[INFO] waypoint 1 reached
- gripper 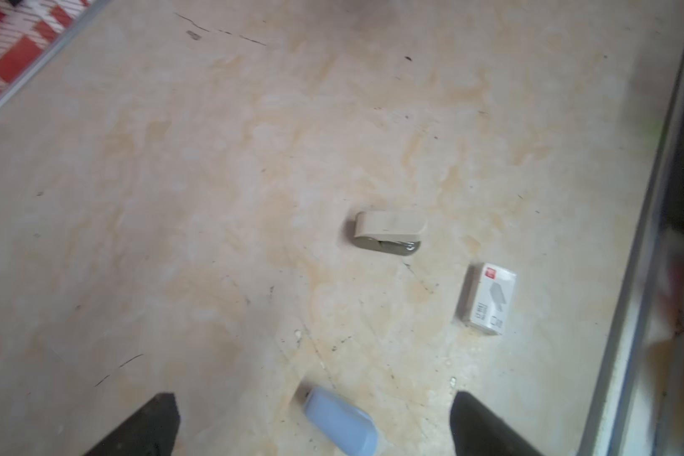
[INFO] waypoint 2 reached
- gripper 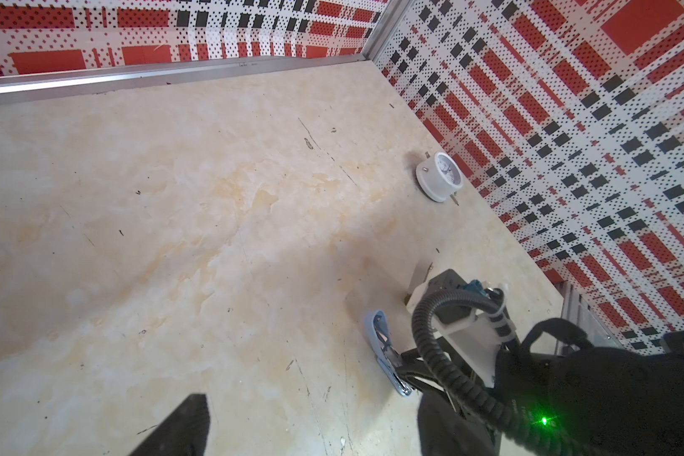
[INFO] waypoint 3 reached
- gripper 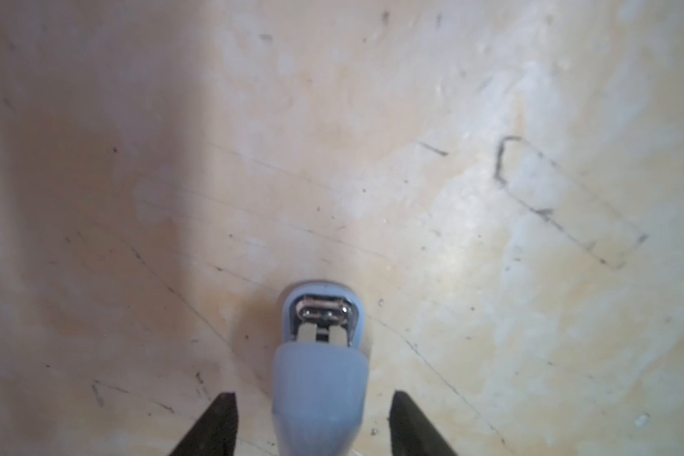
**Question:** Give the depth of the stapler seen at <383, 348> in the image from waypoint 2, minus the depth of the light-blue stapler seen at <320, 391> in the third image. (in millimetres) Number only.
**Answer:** 283

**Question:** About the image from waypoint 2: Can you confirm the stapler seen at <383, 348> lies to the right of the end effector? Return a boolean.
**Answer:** true

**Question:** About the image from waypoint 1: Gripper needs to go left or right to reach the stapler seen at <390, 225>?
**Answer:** right

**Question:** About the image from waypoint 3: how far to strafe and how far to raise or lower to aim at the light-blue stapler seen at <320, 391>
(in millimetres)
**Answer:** 3 right, 29 up

